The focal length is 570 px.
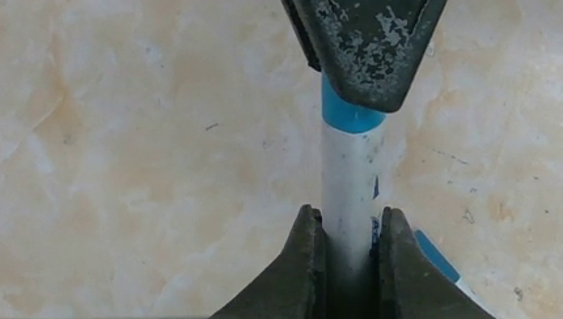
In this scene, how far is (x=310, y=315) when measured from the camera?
8.4 cm

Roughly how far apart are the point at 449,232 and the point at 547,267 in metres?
0.049

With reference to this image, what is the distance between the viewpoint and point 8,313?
0.328 meters

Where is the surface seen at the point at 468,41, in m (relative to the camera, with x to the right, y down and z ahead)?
(0.093, -0.059, 0.270)

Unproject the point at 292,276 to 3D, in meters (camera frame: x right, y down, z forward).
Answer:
(0.002, 0.020, 0.098)

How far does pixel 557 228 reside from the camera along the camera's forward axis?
0.254 meters

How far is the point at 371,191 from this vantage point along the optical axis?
11.2 centimetres

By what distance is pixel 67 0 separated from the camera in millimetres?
330

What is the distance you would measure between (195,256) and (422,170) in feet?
0.408

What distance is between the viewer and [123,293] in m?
0.311

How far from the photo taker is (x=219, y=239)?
11.74 inches

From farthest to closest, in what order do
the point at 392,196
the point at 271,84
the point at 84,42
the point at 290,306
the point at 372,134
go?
1. the point at 84,42
2. the point at 271,84
3. the point at 392,196
4. the point at 372,134
5. the point at 290,306

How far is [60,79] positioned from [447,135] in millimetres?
212

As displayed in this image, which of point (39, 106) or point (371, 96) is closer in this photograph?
point (371, 96)

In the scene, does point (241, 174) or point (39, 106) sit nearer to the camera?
point (241, 174)

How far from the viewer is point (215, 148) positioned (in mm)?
302

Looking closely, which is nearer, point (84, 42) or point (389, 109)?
point (389, 109)

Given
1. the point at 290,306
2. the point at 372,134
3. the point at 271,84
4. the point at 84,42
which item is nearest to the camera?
the point at 290,306

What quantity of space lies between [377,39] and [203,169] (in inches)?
8.59

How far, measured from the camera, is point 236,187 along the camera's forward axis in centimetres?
29.8

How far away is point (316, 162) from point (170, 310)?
4.24 inches

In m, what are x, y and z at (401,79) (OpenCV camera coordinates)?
(0.021, -0.014, 0.097)

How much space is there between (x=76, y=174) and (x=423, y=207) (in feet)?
0.612
